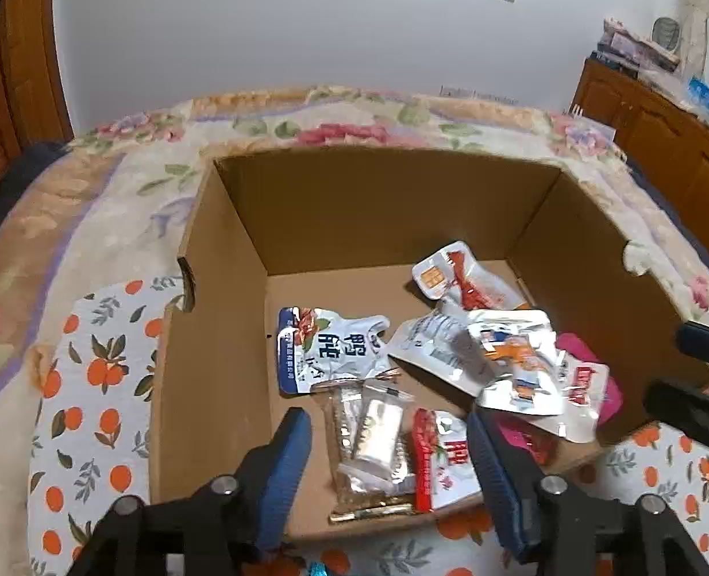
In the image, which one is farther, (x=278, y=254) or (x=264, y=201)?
(x=278, y=254)

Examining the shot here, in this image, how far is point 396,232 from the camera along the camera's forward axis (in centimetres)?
31.7

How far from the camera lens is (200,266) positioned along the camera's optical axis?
18.5 centimetres

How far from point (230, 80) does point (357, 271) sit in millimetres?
1429

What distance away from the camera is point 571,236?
0.273m

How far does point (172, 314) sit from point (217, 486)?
0.304ft

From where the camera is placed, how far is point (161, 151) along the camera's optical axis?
1.805ft

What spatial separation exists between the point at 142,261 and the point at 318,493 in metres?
0.326

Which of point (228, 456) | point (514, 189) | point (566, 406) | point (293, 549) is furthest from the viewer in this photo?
point (514, 189)

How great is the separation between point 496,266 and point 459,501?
0.808 feet

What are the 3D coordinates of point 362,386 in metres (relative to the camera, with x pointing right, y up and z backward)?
(0.005, -0.067, -0.236)

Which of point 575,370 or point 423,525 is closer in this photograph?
point 423,525

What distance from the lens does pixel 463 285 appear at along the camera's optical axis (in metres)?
0.309

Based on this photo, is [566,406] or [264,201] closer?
[566,406]

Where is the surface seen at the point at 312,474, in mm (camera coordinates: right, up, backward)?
(-30, -123, -212)

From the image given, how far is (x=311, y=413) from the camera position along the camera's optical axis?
0.791 ft

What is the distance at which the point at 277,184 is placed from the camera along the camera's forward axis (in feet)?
0.858

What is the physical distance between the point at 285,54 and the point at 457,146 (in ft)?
3.549

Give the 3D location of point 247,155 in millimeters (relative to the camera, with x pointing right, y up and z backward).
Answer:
(-80, 98, -239)

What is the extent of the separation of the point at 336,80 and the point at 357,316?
145.0cm

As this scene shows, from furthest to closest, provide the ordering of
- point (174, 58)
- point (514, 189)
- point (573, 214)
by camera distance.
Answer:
1. point (174, 58)
2. point (514, 189)
3. point (573, 214)

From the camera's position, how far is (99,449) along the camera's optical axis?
0.662 feet

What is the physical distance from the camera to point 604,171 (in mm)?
675
